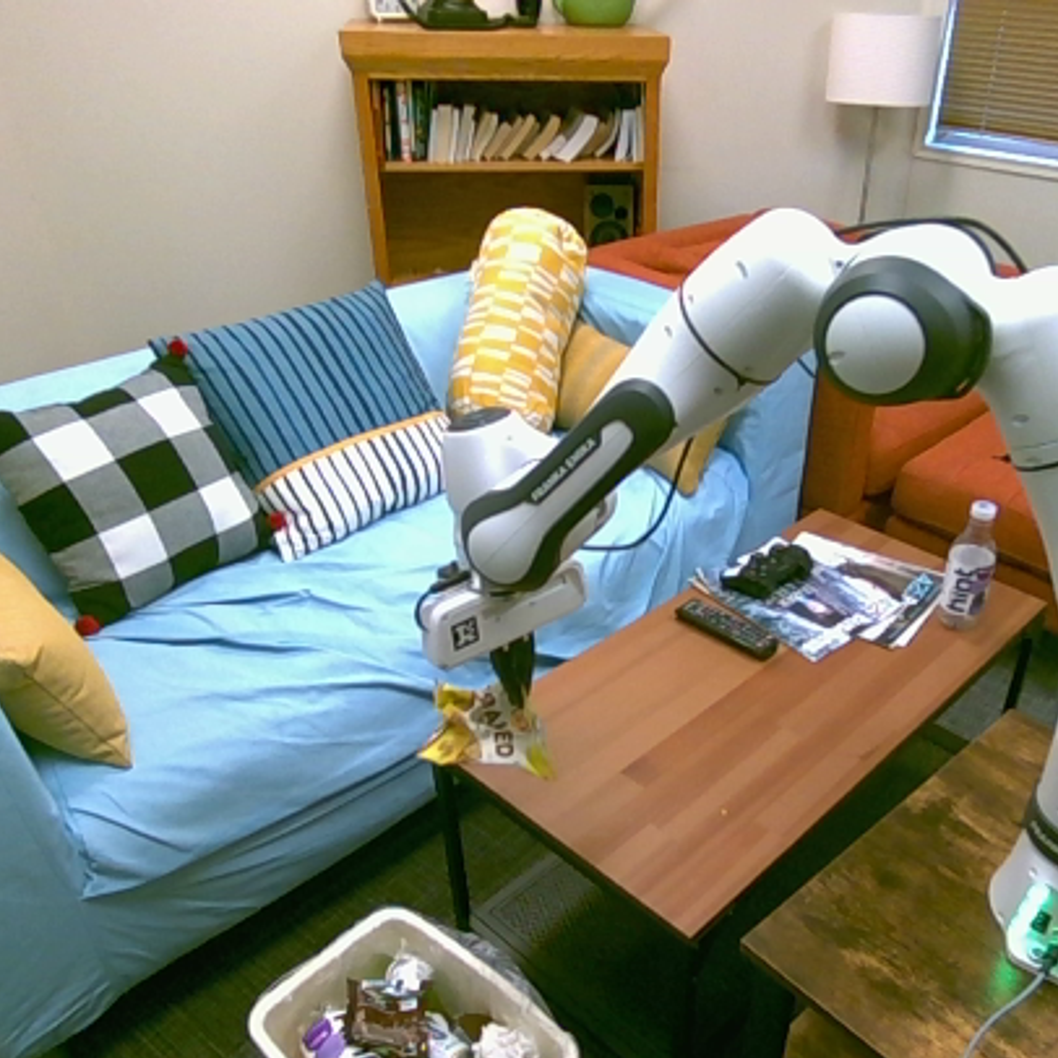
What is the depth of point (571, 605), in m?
1.157
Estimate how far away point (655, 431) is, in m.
0.831
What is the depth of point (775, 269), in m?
0.767
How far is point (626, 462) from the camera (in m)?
0.848
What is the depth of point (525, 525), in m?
0.894
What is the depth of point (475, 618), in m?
1.076
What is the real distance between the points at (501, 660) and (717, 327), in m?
0.472
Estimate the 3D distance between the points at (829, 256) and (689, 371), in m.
0.136
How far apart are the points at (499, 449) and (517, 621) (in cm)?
20.7
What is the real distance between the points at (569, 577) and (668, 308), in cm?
37.5
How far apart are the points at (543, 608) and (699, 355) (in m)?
0.396
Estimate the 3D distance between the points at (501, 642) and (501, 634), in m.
0.009
